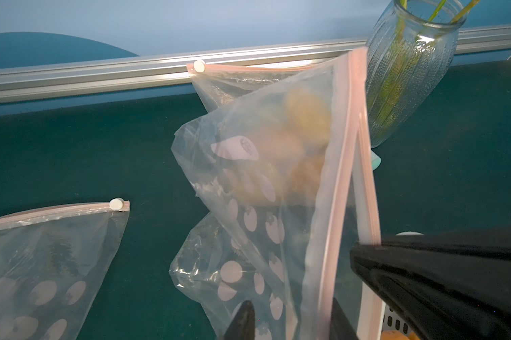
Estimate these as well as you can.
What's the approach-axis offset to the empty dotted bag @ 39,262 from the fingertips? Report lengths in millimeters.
125 millimeters
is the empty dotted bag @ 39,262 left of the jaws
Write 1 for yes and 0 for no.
1
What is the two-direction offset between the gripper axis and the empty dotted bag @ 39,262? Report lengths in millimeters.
286 millimeters left / 116 millimeters down
